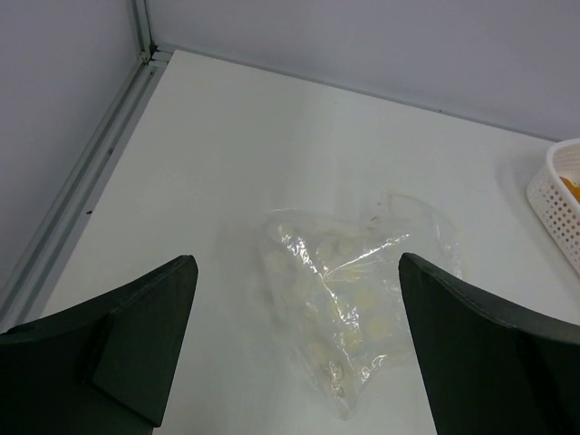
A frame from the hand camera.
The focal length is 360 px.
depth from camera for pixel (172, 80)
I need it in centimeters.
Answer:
about 63.9 centimeters
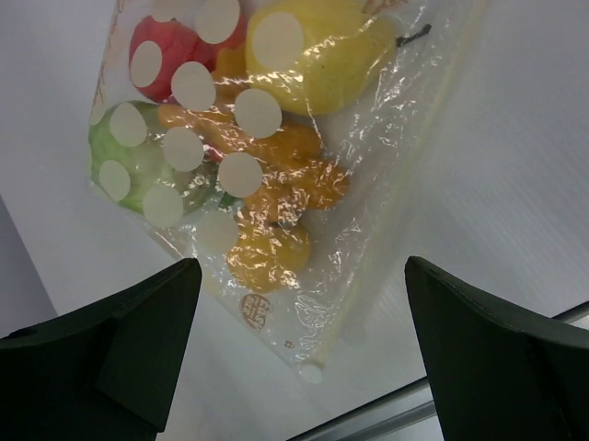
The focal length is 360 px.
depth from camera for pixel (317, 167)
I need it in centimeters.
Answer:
about 23.4 centimeters
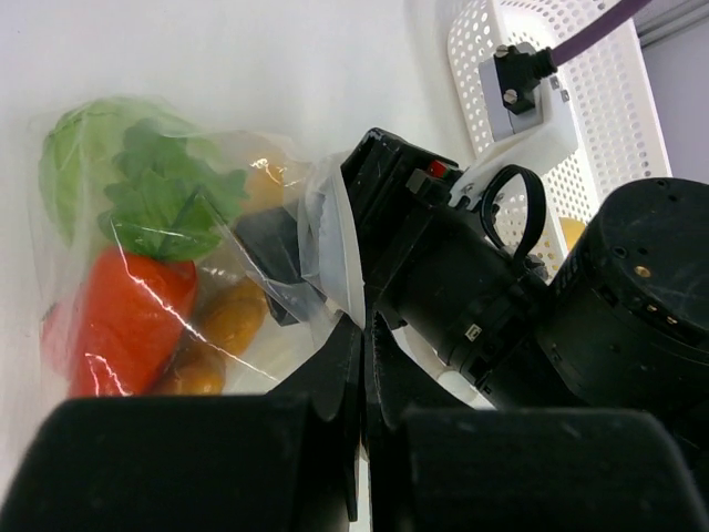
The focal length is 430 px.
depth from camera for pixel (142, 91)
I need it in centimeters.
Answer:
about 28.7 centimeters
